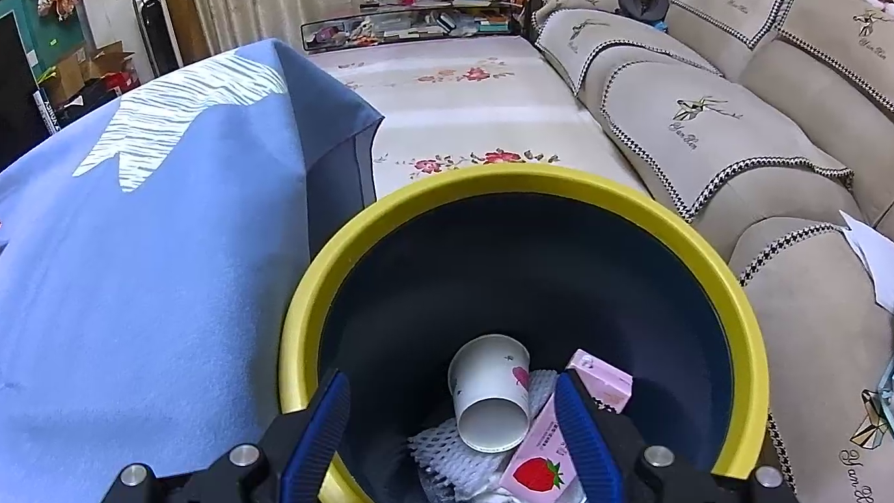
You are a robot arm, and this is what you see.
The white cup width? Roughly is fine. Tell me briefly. Close to 6 centimeters.
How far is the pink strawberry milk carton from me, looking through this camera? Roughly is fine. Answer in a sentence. It's roughly 28 centimeters from the lens.
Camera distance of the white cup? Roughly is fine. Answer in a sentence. Its depth is about 30 centimeters.
